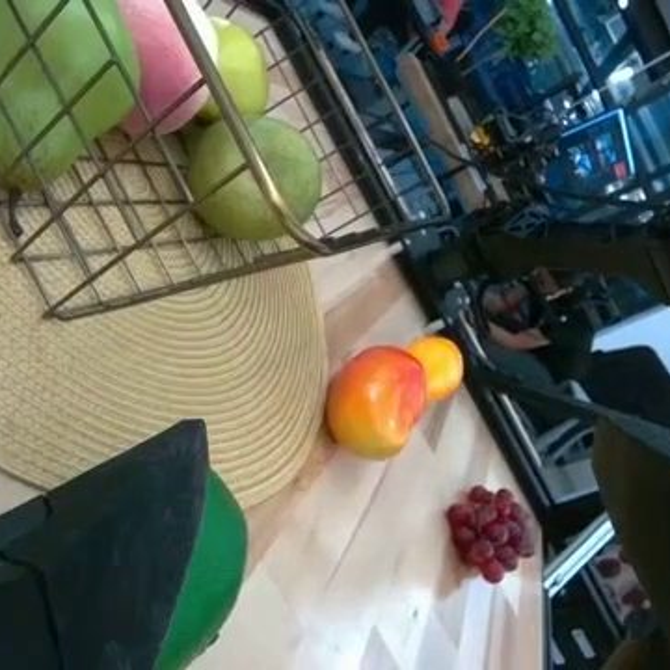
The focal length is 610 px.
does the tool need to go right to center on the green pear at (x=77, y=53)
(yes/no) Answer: no
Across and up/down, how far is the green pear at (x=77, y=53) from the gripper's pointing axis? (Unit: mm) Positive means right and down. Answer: [-111, -80]
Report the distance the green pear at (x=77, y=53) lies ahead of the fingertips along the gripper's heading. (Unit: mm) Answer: 150
